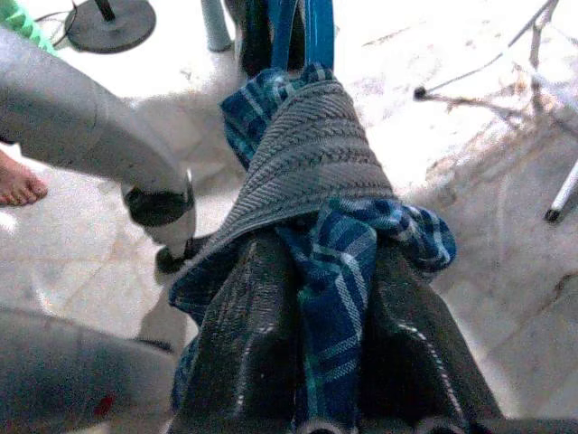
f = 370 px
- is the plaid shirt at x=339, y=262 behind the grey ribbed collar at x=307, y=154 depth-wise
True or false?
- False.
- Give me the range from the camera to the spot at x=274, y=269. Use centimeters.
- Roughly 6.6 cm.
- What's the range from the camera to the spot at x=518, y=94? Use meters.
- Roughly 1.112 m.
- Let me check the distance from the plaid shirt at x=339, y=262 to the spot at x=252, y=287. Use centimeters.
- Roughly 1.6 cm.
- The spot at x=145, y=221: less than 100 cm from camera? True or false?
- True.
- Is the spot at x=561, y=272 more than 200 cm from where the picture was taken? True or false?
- False.
